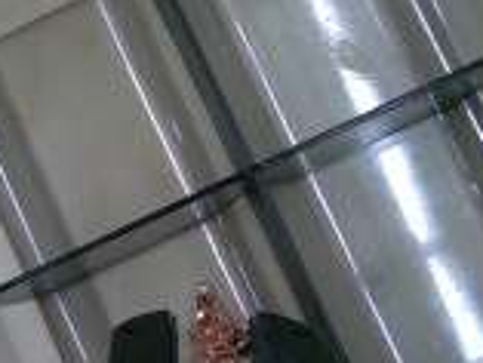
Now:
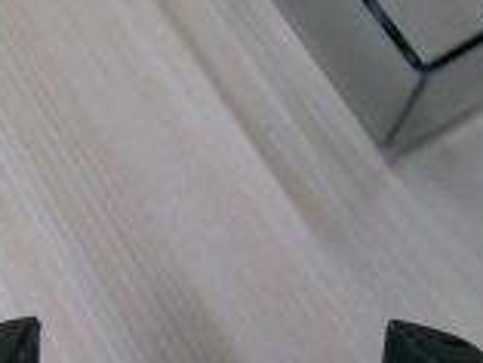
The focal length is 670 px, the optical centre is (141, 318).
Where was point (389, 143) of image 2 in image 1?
out of view
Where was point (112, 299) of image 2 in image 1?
out of view
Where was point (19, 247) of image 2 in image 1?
out of view
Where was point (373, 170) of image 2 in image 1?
out of view
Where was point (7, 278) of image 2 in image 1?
out of view
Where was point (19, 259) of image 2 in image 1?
out of view
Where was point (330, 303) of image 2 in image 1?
out of view
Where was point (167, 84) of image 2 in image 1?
out of view
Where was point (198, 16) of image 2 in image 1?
out of view
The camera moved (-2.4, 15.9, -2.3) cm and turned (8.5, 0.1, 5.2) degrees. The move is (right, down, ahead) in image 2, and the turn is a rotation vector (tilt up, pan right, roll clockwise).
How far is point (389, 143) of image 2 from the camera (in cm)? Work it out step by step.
In image 1: out of view, so can't triangulate
Depth by eye ≈ 15.3 cm
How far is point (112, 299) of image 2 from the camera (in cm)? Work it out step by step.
In image 1: out of view, so can't triangulate
Depth by eye ≈ 15.9 cm
